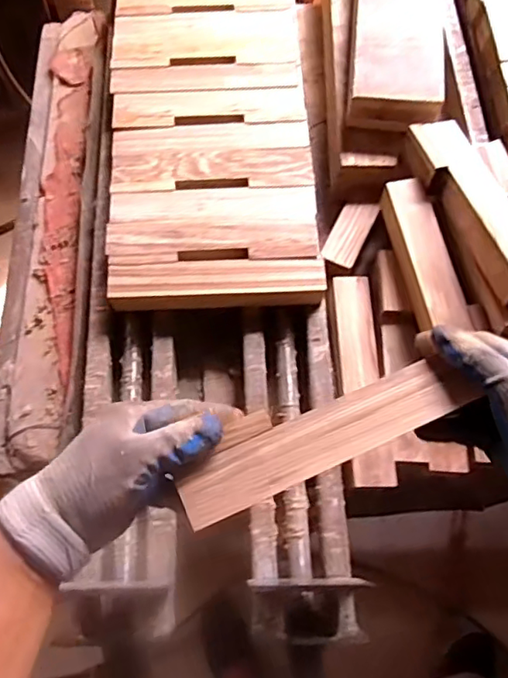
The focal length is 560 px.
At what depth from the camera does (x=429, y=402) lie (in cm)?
41.7

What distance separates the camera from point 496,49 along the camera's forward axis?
0.77m

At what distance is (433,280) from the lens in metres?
0.64

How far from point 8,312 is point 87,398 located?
20.0 centimetres

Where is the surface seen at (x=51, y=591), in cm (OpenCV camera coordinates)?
(-13.1, 16.3, 35.6)

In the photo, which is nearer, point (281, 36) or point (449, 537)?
point (281, 36)

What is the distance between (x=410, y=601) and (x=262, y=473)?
1.15 m

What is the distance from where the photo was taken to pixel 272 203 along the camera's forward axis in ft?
2.23

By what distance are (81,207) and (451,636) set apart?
4.052 ft

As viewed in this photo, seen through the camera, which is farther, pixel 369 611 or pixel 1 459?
pixel 369 611

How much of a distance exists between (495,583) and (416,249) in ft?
3.30

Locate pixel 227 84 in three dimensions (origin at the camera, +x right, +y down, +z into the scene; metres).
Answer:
(-0.037, -0.344, 0.746)

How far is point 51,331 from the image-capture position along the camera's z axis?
0.72m

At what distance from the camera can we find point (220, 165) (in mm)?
696

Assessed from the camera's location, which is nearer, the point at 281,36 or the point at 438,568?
the point at 281,36

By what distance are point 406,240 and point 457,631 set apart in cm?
106.3

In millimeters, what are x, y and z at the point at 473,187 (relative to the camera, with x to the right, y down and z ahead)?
(245, -171, 641)

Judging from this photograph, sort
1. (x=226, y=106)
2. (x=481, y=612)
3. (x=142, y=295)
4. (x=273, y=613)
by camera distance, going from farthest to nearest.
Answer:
1. (x=481, y=612)
2. (x=226, y=106)
3. (x=142, y=295)
4. (x=273, y=613)

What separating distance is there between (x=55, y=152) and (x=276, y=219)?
1.238 feet

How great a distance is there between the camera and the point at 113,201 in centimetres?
67.5

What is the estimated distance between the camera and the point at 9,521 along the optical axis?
13.13 inches

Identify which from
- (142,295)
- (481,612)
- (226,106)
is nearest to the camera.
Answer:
(142,295)

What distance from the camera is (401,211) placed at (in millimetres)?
667
